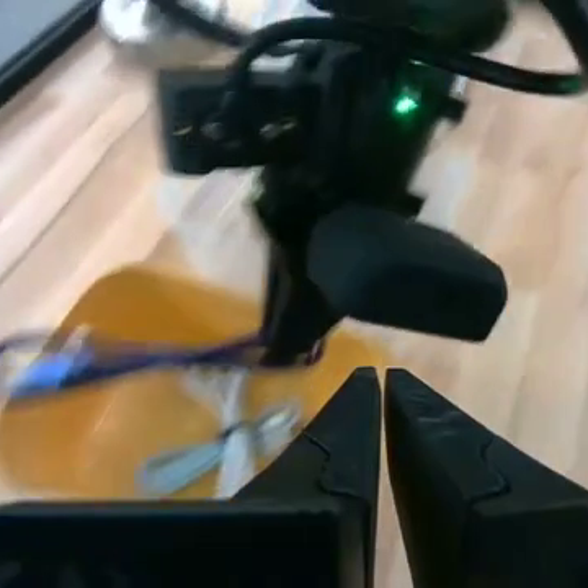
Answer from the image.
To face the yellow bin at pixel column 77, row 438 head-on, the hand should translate 18.2 centimeters to the left and 15.1 centimeters down.
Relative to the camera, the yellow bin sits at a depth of 34.9 centimeters.
